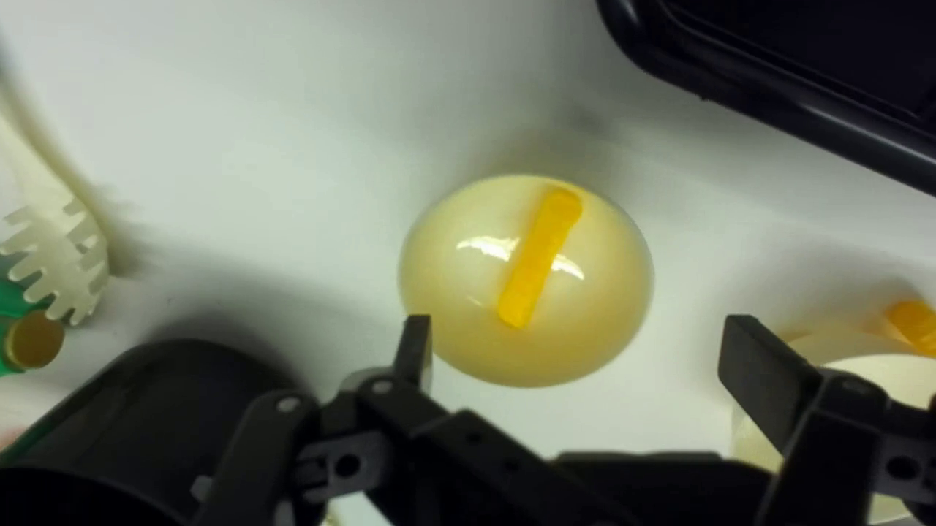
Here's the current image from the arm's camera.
To lose sight of the black tray at (768, 95) as quickly as possible by panning, which way should the camera go, left or right? -> left
If you sort the cream pasta server and the orange-yellow bar by x ascending, which is at index 0, the cream pasta server or the orange-yellow bar? -> the cream pasta server
Which way does the black tray at (768, 95) travel if it's shoved inward, toward the photo's middle, left or right? -> left
Sweeping your gaze from the left side of the picture, which of the orange-yellow bar or the cream pasta server would you notice earlier? -> the cream pasta server
